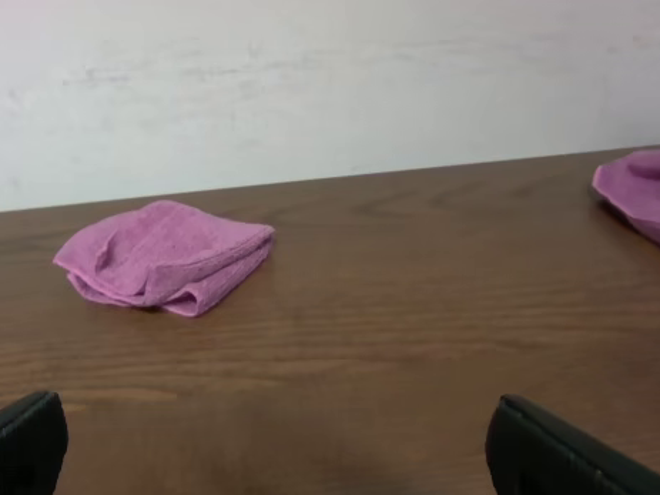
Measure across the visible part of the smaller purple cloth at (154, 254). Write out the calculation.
Real span ~ 18.0 cm
Edges: (67, 241), (253, 270)
Apparent span = sqrt((253 - 67)**2 + (270 - 241)**2) = 188 px
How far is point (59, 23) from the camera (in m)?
0.55
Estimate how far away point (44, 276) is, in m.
0.47
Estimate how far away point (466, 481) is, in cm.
25.8
